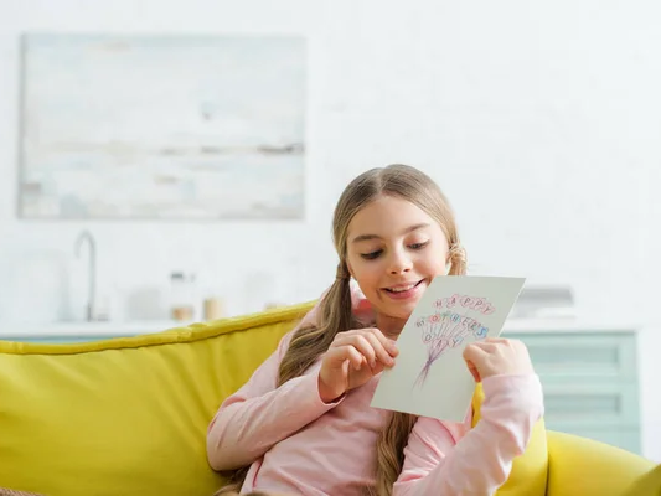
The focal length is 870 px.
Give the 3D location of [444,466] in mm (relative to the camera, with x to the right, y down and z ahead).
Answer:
(158, 304, 1210)

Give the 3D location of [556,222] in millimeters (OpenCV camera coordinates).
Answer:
(1002, -113, 3874)

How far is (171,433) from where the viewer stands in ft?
5.04

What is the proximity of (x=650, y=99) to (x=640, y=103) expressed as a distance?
0.16 ft

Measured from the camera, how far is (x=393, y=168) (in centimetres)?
157

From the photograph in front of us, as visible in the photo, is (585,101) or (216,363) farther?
(585,101)

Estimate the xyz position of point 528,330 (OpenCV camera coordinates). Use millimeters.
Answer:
(737, 306, 3238)

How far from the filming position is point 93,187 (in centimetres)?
375

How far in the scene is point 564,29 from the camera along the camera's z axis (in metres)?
3.93

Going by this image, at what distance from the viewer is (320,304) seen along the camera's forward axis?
164 cm

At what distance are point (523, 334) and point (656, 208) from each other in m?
1.12

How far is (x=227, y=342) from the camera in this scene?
5.61ft

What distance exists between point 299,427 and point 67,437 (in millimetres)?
400

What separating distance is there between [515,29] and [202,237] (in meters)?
1.67

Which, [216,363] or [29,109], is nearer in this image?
[216,363]

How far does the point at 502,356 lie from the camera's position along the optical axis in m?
1.18

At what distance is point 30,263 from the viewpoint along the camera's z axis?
3.70m

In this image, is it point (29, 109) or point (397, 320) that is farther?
point (29, 109)

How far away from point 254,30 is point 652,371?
7.60ft

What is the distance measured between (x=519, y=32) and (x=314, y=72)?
3.07ft

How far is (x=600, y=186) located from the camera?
12.8 ft
